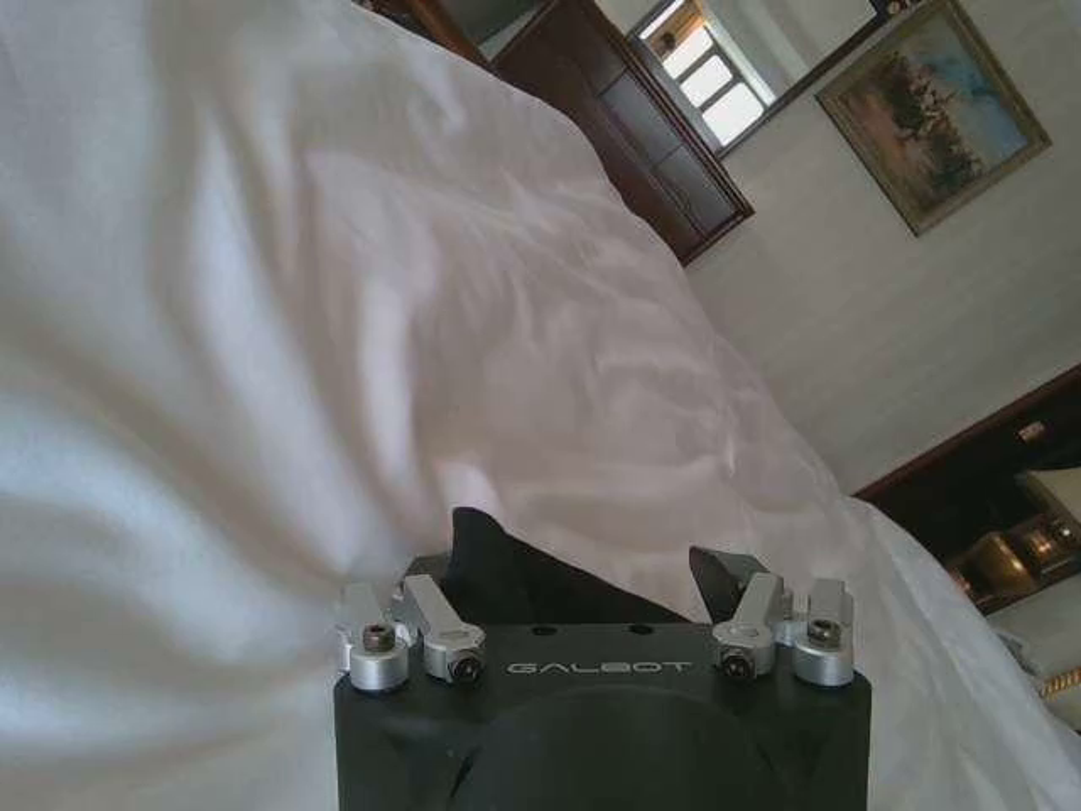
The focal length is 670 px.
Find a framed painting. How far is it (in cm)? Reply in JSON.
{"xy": [929, 108], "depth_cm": 287.9}
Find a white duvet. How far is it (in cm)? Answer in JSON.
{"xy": [331, 291], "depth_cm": 22.9}
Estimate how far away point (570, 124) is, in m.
1.208
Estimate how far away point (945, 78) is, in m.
2.829
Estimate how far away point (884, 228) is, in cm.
308.5
